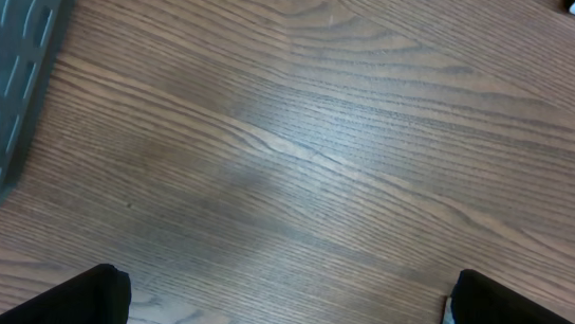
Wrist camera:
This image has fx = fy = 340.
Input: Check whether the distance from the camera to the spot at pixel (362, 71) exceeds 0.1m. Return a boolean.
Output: True
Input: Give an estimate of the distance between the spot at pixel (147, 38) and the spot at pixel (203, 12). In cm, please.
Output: 5.0
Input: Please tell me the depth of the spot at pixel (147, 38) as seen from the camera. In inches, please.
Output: 10.8
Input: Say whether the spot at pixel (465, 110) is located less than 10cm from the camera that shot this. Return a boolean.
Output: False
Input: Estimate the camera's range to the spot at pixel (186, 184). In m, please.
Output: 0.284
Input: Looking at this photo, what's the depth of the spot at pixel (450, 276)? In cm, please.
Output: 31.9
